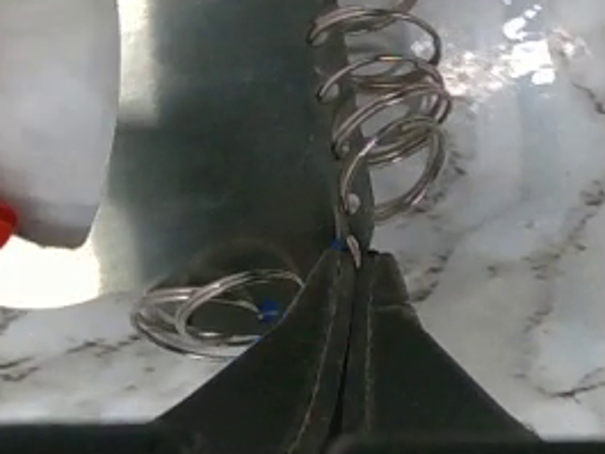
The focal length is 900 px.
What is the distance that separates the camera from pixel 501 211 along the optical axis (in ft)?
0.568

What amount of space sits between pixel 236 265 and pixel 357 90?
0.040 metres

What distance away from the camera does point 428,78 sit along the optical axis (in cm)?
15.8

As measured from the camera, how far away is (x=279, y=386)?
0.300 feet

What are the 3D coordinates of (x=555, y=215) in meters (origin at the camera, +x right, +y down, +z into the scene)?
(0.051, -0.002, 0.175)

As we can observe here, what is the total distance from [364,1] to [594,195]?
2.44 inches

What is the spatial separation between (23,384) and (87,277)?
0.081ft

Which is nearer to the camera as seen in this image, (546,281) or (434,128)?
(434,128)

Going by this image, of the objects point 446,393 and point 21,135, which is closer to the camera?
point 446,393

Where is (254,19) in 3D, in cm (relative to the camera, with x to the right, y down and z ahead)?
(-0.8, -3.5, 15.1)

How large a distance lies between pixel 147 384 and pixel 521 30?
9.7 cm

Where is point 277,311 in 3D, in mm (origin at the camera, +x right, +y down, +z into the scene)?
(-4, 16, 172)

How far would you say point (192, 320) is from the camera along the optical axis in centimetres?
17.2

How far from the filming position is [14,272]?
0.165m

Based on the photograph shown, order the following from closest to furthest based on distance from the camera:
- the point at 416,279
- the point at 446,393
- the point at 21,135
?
the point at 446,393 < the point at 21,135 < the point at 416,279

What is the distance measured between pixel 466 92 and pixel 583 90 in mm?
23

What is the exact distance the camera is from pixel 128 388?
0.581 feet

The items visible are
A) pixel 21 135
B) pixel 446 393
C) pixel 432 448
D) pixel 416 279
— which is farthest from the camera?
pixel 416 279

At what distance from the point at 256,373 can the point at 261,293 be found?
75mm

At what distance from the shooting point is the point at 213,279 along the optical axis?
6.67 inches

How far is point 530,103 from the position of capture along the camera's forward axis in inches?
6.49

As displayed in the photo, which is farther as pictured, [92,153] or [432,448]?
[92,153]

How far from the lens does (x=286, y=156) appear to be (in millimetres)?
162
